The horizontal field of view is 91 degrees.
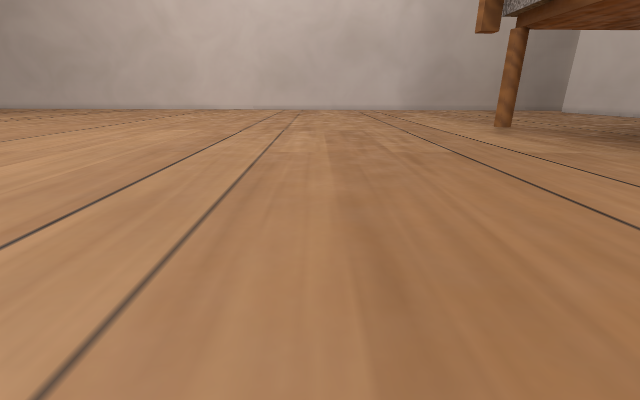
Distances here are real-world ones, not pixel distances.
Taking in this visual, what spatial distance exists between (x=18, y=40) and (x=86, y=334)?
312.5 centimetres

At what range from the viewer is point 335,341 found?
0.148 metres

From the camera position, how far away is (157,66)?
228.0 cm

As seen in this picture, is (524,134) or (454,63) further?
(454,63)

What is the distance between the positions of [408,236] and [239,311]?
5.89 inches

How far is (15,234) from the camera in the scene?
25.8cm

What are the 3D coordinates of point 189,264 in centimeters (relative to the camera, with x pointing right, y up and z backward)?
(-8.9, -4.4, -21.4)

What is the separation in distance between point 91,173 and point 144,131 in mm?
579

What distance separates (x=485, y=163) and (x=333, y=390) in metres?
0.515

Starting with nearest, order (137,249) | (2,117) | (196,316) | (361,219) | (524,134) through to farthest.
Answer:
(196,316) < (137,249) < (361,219) < (524,134) < (2,117)

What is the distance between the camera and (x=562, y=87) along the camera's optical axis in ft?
7.730

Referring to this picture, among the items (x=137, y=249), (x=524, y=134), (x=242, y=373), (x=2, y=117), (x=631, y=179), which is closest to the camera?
(x=242, y=373)

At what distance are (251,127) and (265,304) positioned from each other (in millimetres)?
998

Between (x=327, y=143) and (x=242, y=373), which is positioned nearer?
(x=242, y=373)

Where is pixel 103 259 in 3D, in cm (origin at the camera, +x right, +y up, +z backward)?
(-15.2, -4.2, -22.0)

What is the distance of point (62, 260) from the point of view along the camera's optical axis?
0.717 feet

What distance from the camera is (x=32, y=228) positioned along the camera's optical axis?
0.270m

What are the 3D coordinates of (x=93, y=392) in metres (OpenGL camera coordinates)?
(-0.088, -0.075, -0.122)

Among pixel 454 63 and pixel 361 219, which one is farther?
pixel 454 63

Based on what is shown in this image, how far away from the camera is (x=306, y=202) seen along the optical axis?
0.338 metres

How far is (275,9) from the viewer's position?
217.3 centimetres

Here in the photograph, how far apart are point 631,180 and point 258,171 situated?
1.716ft

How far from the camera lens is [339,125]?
118.3cm
